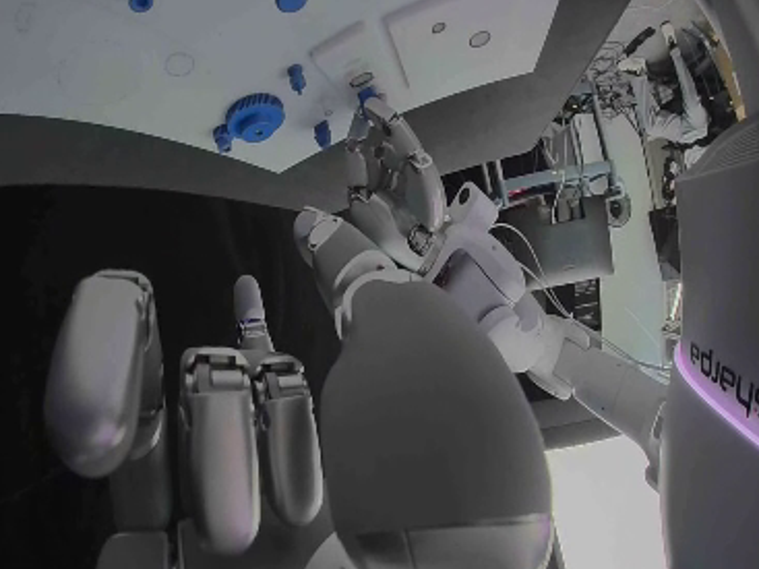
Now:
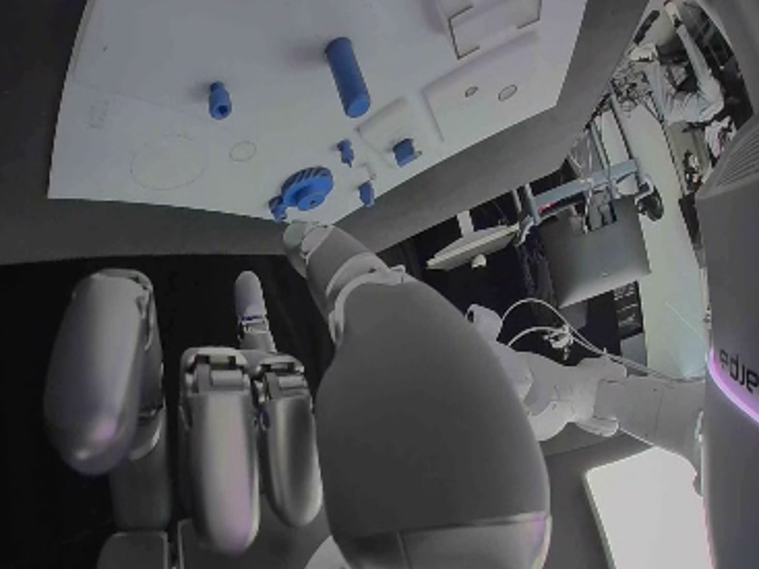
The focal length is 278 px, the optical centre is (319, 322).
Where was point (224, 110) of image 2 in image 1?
[145, 2]
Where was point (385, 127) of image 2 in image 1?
[341, 54]
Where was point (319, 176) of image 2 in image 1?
[267, 104]
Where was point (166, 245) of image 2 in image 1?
[105, 173]
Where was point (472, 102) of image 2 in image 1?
[440, 42]
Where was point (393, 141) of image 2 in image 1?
[351, 73]
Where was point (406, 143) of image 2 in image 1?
[365, 79]
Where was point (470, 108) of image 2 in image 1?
[437, 49]
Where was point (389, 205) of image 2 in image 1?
[349, 154]
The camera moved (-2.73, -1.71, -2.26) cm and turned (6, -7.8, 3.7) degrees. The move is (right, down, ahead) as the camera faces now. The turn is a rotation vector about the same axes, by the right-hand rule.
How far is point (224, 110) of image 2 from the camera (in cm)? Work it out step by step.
Same point in image 1: (145, 2)
Lens distortion: too large to triangulate
Depth by eye ≈ 13.3 cm
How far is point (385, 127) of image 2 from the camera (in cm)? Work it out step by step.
Same point in image 1: (341, 54)
Lens distortion: too large to triangulate
Depth by eye ≈ 22.8 cm
